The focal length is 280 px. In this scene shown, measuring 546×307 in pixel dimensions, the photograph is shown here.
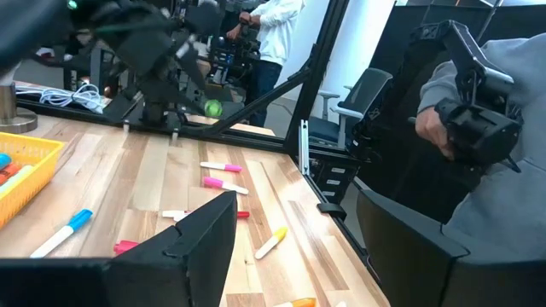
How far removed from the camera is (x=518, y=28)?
1.70 meters

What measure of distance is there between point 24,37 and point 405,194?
8.308 feet

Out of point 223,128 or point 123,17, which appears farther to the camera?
point 223,128

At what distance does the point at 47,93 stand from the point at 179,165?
362 mm

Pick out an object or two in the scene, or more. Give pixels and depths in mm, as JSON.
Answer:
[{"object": "table", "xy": [290, 213], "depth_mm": 517}]

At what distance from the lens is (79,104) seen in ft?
2.06

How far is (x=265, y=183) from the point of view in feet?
1.95

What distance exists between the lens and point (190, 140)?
681mm

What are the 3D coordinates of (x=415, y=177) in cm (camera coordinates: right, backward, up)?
(116.3, -226.7, -17.8)

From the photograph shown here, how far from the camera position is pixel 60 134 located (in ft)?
1.75

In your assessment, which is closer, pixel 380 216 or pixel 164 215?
pixel 380 216

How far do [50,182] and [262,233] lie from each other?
1.070ft

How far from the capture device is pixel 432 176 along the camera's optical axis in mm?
2121

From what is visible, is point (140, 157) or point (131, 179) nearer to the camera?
point (131, 179)

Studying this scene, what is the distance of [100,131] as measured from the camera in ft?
1.92

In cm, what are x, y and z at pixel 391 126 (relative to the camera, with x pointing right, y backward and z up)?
(34.3, -81.2, 8.7)

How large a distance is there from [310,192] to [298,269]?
24.1 cm

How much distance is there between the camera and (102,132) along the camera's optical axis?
58.8 centimetres
